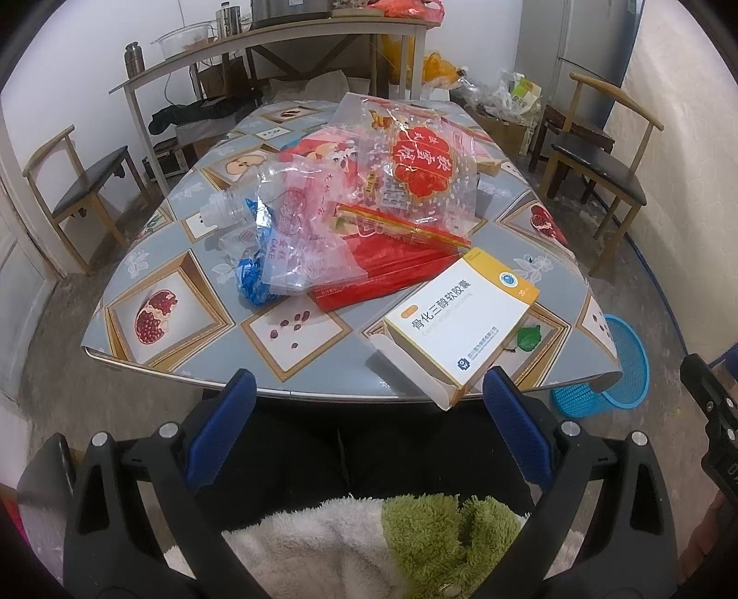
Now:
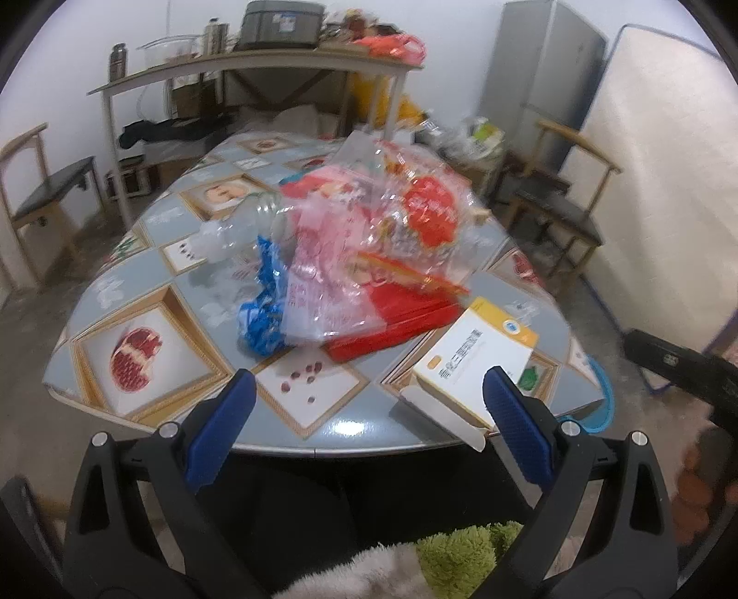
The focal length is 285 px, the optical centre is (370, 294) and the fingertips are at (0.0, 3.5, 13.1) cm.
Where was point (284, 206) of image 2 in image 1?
[276, 170]
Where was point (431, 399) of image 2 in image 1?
[399, 350]
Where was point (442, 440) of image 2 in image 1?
[413, 395]
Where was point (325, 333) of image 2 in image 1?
[305, 282]
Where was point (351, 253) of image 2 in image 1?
[332, 207]
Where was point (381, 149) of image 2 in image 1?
[368, 105]
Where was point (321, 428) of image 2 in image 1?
[299, 372]
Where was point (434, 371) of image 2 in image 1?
[407, 321]
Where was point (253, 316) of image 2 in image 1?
[246, 270]
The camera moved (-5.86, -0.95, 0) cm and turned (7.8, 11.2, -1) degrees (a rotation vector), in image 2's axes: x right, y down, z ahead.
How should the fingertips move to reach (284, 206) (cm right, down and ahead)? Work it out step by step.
Match in image 1: (276, 170)
Lens distortion: too large to triangulate
Depth ≈ 22.1 cm
Right of the camera ≈ -7.1 cm
Down from the camera ≈ -7.3 cm
Offset = (right, down, depth) − fingertips = (-7.1, -7.3, 22.1) − (0.0, 3.5, 13.1) = (-7.1, -10.8, 9.0) cm
Would closing now pinch that exact spot? no
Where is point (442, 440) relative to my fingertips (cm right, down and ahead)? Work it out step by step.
Match in image 1: (413, 395)
Lens distortion: large, but it has little effect on this depth
Without the rotation = (413, 395) rotated by (-7.8, -11.2, 1) degrees = (356, 440)
Parallax in x = 356 − 442 = -86 px
Pixels from centre = 356 − 370 = -14 px
Depth = (focal length × move right − pixels from centre × move ahead) ÷ parallax = (285 × (-5.86) − (-14) × 0) ÷ (-86) = (-1670.1 − 0) ÷ (-86) = -1670.1 ÷ (-86) = 19.4 cm
Right of the camera ≈ 5.5 cm
Down from the camera ≈ 11.3 cm
Offset = (right, down, depth) − fingertips = (5.5, 11.3, 19.4) − (0.0, 3.5, 13.1) = (5.5, 7.8, 6.3) cm
Would closing now pinch that exact spot? no
